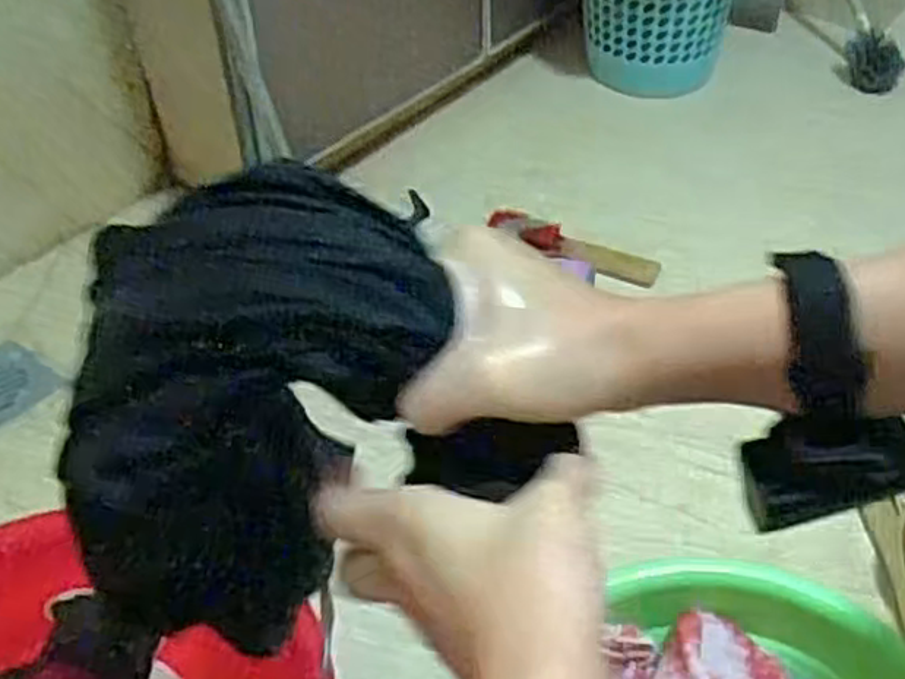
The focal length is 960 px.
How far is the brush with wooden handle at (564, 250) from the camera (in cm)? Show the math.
Edges: (488, 218), (655, 282)
True size ≈ 21.1 cm
Apparent size = √((655 - 488)² + (282 - 218)²) = 179 px
Distance = focal length × true size / apparent size = 960 × 21.1 / 179 = 113.2 cm
